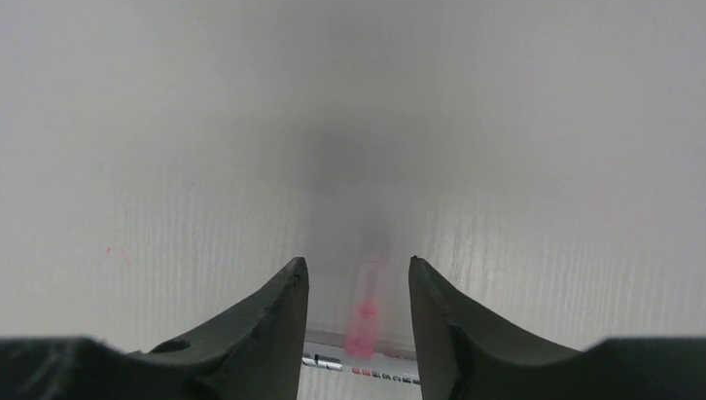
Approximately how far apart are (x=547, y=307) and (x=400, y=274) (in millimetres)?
65

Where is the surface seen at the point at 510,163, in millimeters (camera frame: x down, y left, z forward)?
(-15, -65, 173)

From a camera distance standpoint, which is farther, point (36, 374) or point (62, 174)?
point (62, 174)

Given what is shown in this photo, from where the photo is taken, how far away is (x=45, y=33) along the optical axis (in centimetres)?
17.8

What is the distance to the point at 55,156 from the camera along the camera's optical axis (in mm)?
182

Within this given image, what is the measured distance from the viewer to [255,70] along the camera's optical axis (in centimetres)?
17.5

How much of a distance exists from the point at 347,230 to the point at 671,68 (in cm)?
14.8

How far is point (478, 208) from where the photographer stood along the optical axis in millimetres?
175

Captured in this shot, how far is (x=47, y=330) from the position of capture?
18.8 centimetres

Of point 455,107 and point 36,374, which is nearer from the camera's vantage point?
point 36,374

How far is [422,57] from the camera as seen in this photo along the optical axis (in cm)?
17.2

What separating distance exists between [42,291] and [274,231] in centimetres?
10.8

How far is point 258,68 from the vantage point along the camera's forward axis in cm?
17.5

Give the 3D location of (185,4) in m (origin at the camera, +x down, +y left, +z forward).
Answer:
(-0.080, 0.068, 0.175)

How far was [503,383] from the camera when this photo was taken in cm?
4.8

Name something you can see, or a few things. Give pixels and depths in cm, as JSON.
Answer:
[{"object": "blurred pink cap", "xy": [364, 312], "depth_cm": 18.1}, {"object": "white pen", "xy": [359, 366], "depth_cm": 18.2}]
